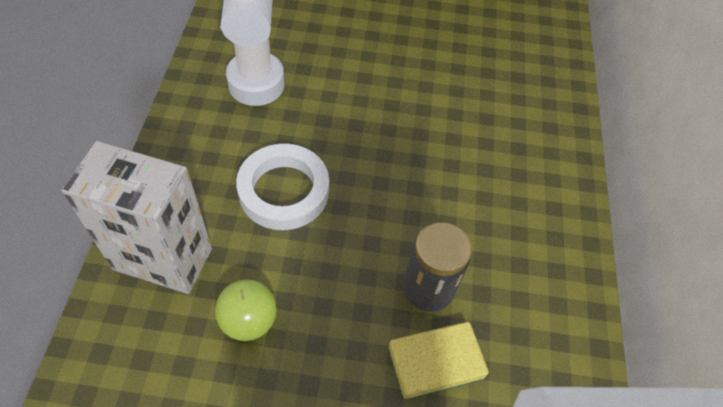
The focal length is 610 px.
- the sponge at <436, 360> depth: 63.5 centimeters
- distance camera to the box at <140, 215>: 54.8 centimeters
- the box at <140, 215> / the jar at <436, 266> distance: 28.4 centimeters
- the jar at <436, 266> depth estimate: 60.2 centimeters
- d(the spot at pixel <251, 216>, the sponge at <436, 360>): 27.7 centimeters
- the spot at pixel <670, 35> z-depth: 77.4 centimeters
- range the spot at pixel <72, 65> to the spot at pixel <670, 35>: 179.1 centimeters
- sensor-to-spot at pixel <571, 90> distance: 89.0 centimeters
